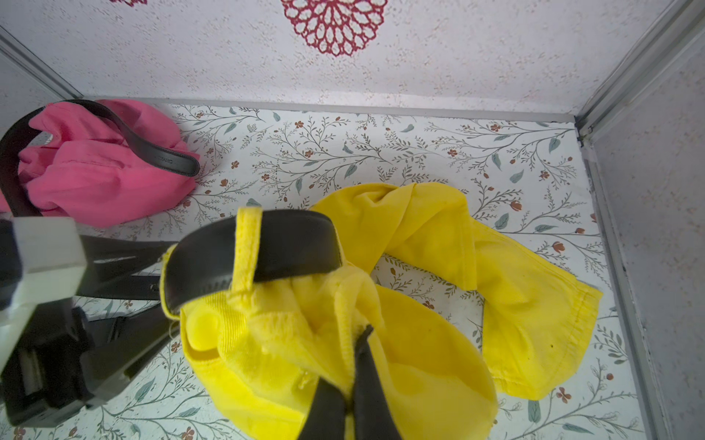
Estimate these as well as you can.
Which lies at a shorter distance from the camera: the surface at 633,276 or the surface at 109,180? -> The surface at 633,276
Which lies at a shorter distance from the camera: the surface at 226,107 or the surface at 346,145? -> The surface at 346,145
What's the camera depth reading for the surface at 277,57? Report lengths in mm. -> ~483mm
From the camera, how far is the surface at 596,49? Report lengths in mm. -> ~379mm
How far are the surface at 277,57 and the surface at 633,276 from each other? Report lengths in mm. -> ~682mm
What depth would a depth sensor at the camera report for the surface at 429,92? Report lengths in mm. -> ~487mm
